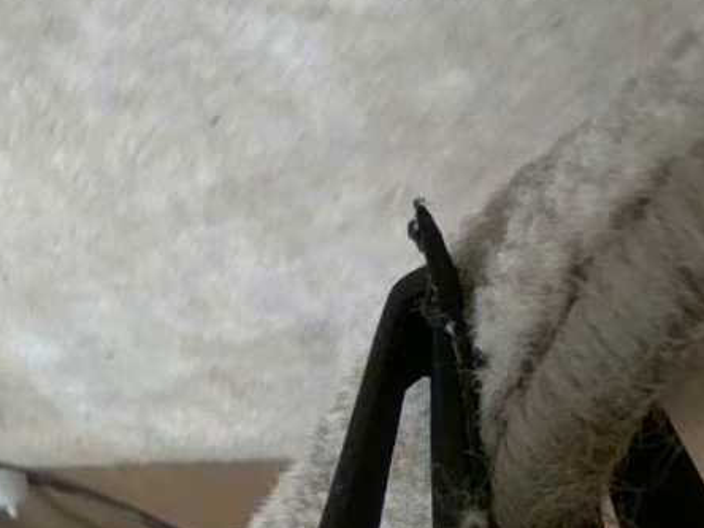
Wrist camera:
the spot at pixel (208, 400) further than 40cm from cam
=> Yep.
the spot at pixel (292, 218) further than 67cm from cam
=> Nope.
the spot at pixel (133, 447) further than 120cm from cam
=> Nope.
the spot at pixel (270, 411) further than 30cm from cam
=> Yep.
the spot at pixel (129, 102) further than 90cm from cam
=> Nope.
